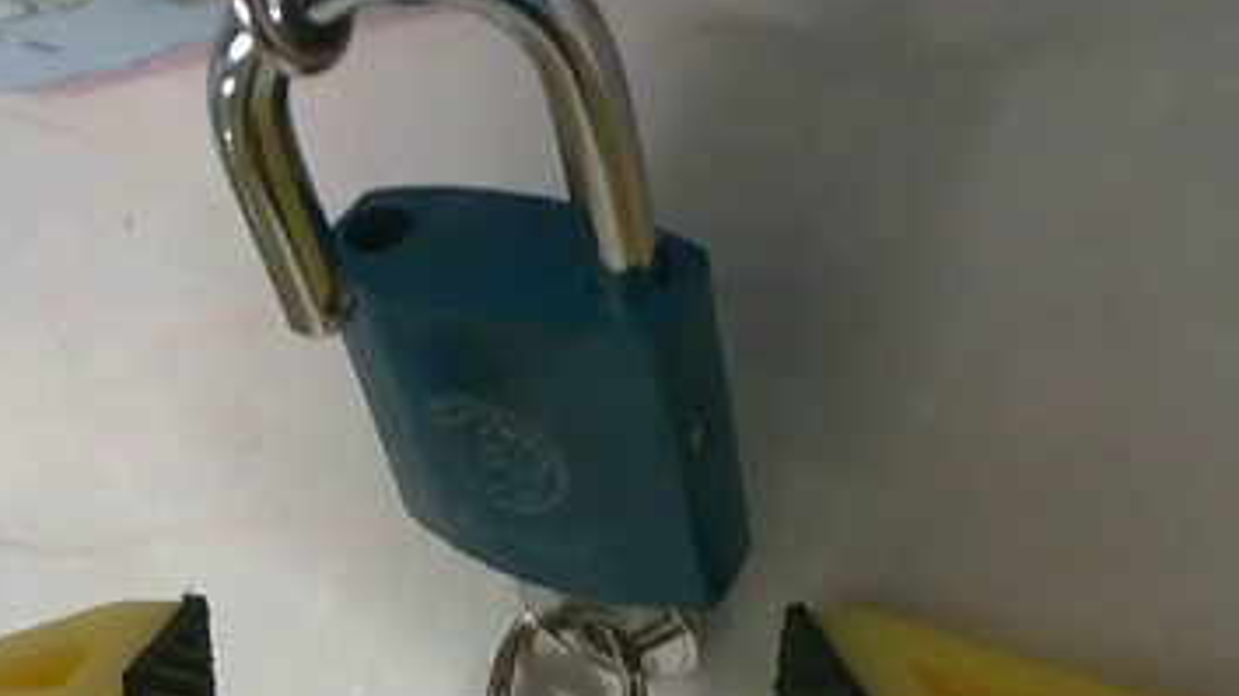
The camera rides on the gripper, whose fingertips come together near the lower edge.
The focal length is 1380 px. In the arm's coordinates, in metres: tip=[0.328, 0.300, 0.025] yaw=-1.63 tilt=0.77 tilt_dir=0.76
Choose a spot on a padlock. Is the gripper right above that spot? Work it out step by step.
Padlock: at (540, 410)
Where the gripper would land: (572, 639)
Error right in the image: about 0.008 m, ignoring height (the point only appears left of the landing spot because of the viewpoint)
Error up in the image: about 0.019 m
Image right, in the arm's axes = (cos(yaw), sin(yaw)) = (cos(-1.63), sin(-1.63)) = (-0.059, -0.998)
Image up, in the arm's axes = (-sin(yaw), cos(yaw)) = (0.998, -0.059)
Move = error right * image right + error up * image up = 0.008 * (-0.059, -0.998) + 0.019 * (0.998, -0.059) = (0.018, -0.009) m
Goal = tip + move = (0.328, 0.300) + (0.018, -0.009) = (0.346, 0.291) m
Distance to move = sqrt(0.018^2 + (-0.009)^2) = 0.02012 m
Lined up (within 0.02 m)? 0.02012 >= 0.02, so no
